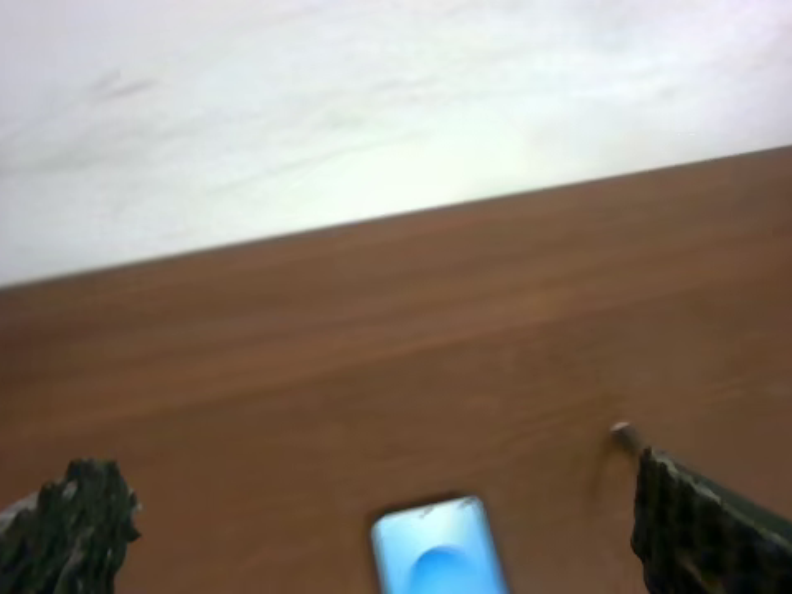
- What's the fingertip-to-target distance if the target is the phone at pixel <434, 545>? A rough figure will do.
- From the fingertips, the distance to the phone at pixel <434, 545> comes to 29 cm.
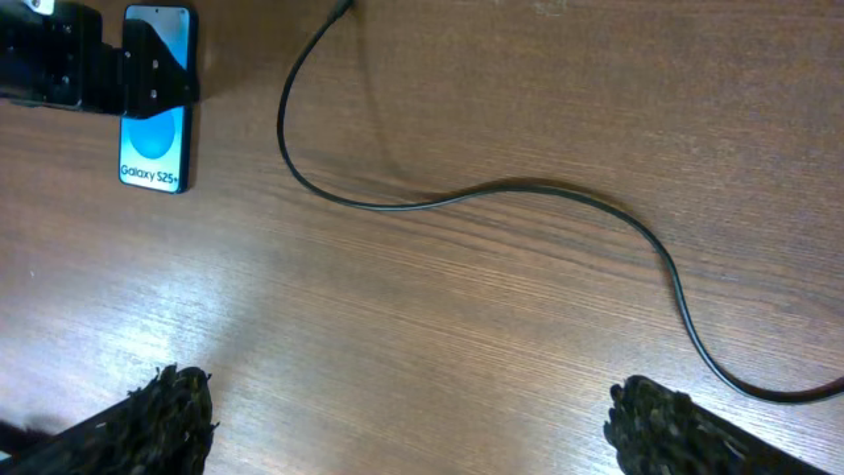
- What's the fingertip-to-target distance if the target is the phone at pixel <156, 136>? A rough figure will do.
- From the fingertips, the distance to the phone at pixel <156, 136> comes to 39 cm.
